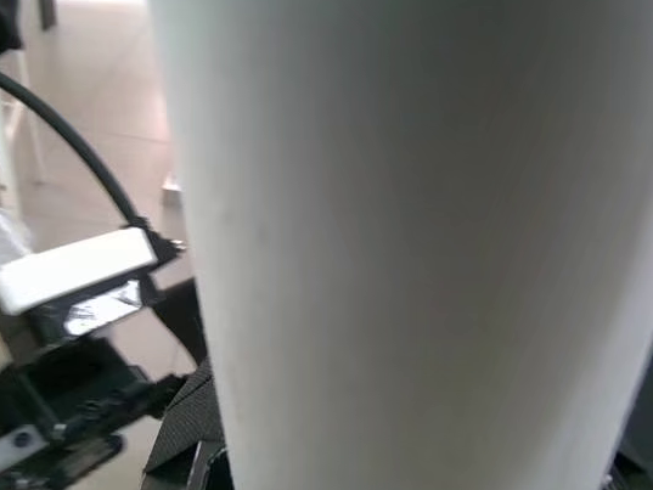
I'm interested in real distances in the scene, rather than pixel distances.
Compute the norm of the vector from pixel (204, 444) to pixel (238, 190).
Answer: 0.039 m.
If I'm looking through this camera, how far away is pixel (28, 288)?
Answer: 0.141 m.
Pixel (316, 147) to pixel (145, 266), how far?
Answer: 0.140 m.
